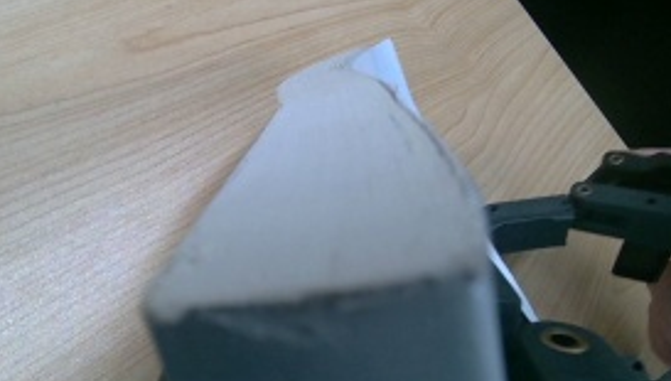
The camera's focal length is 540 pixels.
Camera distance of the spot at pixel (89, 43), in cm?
approx. 18.3cm
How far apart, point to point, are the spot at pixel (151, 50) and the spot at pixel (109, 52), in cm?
approx. 1.6cm
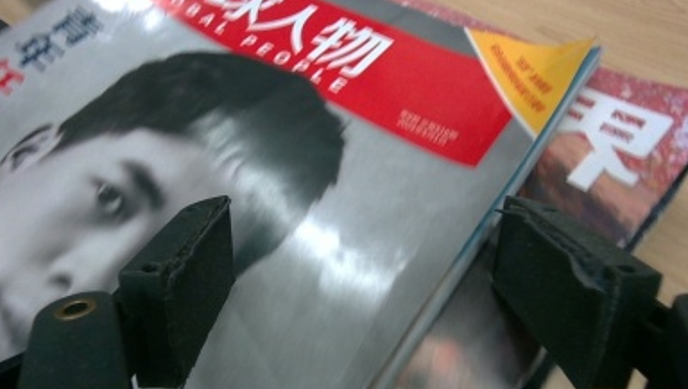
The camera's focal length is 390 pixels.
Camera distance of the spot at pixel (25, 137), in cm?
approx. 13.3cm
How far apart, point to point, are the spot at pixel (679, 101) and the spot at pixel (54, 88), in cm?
approx. 22.4cm
